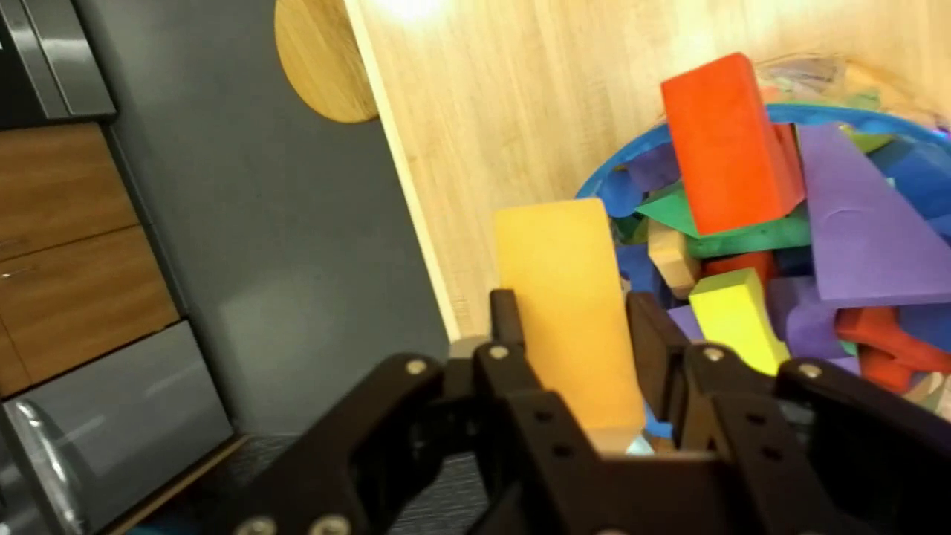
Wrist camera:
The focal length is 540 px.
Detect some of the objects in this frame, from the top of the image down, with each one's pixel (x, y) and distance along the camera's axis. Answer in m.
1. green block: [867, 143]; 0.346 m
2. blue block: [920, 171]; 0.336 m
3. wooden drawer cabinet: [59, 184]; 2.090 m
4. green block: [669, 206]; 0.360 m
5. green block: [793, 229]; 0.370 m
6. purple triangular block: [871, 247]; 0.310 m
7. yellow block: [667, 250]; 0.382 m
8. yellow block: [558, 260]; 0.173 m
9. blue block: [791, 261]; 0.394 m
10. yellow block: [729, 307]; 0.288 m
11. wooden drawer cabinet: [63, 307]; 1.994 m
12. purple triangular block: [798, 316]; 0.359 m
13. red block: [878, 328]; 0.338 m
14. red block: [879, 367]; 0.356 m

